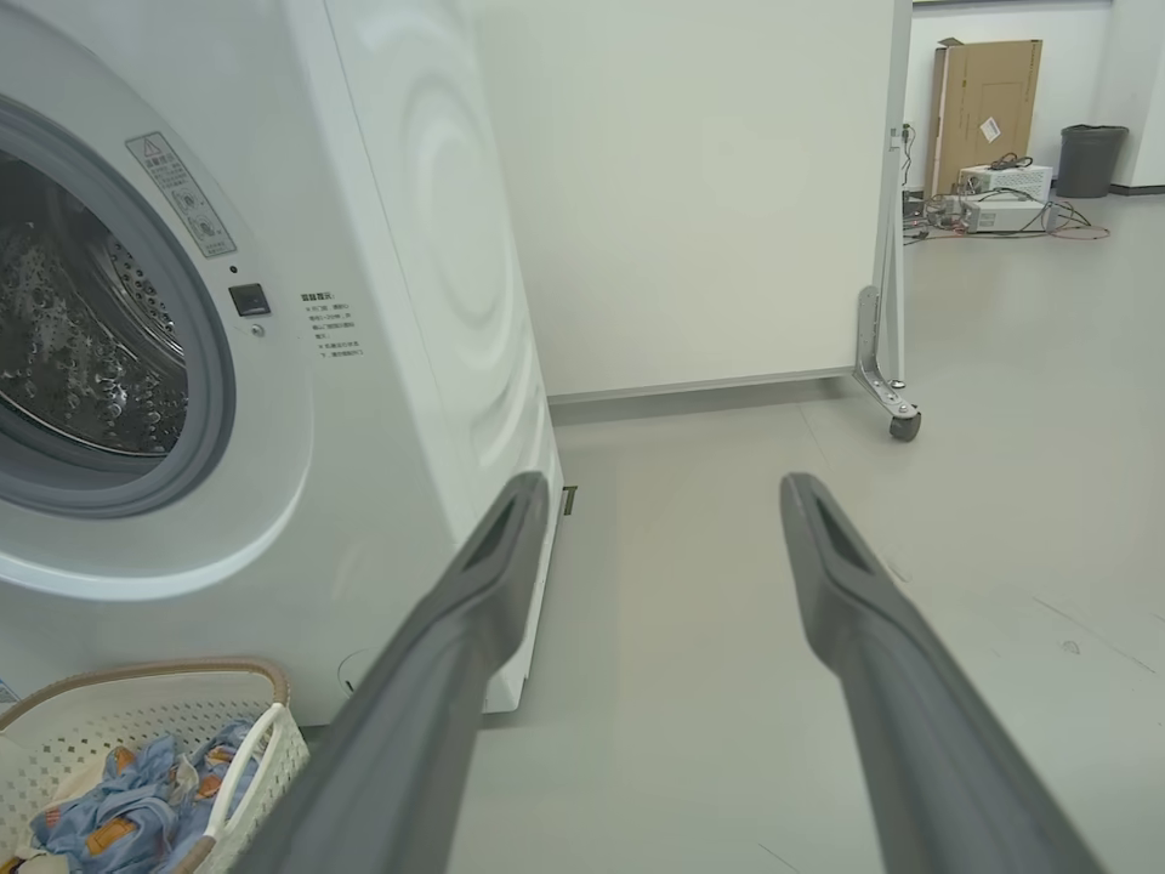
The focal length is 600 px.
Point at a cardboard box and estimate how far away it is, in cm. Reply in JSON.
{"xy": [988, 71], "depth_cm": 257.2}
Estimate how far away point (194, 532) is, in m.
0.494
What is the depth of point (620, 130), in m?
0.906
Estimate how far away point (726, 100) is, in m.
0.888
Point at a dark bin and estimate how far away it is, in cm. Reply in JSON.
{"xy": [1091, 141], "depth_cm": 248.7}
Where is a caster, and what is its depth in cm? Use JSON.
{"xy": [902, 426], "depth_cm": 99.9}
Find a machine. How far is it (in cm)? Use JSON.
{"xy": [206, 384], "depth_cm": 42.4}
